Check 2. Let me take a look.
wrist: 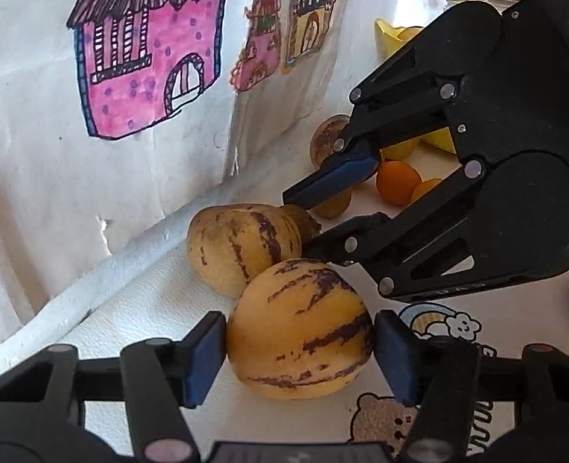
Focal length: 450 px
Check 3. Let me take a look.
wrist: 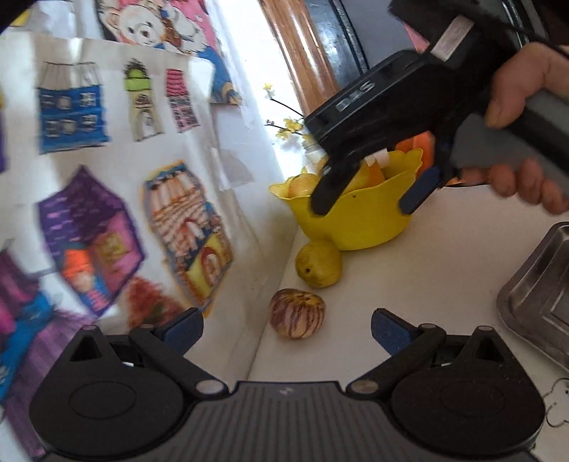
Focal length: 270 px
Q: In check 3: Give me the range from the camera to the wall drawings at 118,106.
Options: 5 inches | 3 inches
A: 5 inches
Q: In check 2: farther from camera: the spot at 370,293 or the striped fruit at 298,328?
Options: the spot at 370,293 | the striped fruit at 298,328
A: the spot at 370,293
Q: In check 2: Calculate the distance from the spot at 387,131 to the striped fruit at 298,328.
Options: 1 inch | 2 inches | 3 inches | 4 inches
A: 4 inches
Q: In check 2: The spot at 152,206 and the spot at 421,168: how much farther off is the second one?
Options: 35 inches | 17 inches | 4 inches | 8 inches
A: 8 inches
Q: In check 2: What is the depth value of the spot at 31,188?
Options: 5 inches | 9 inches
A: 5 inches
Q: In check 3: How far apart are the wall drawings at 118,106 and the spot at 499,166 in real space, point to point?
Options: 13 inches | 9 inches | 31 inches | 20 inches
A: 9 inches
